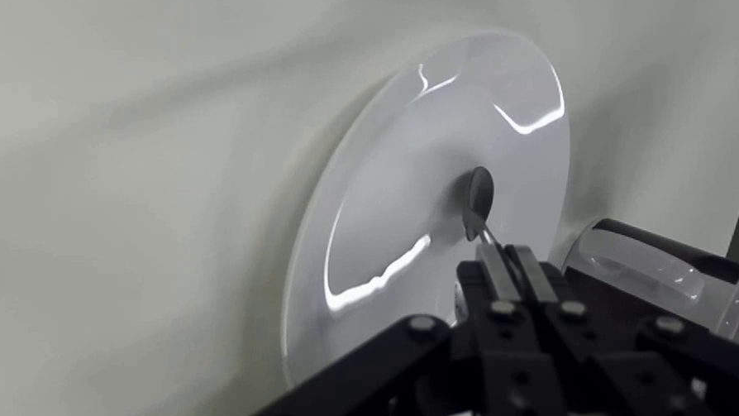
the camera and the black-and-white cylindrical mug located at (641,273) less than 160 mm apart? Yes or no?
no
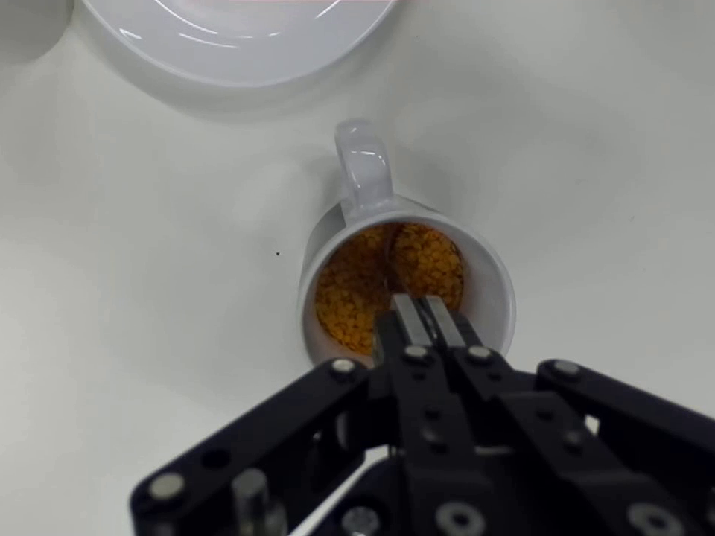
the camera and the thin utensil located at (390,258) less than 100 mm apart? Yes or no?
no
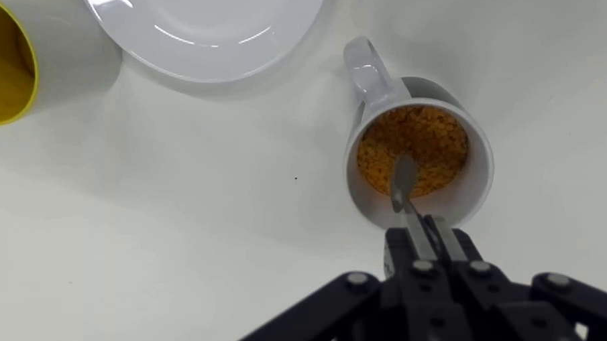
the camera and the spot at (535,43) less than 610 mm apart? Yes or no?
yes
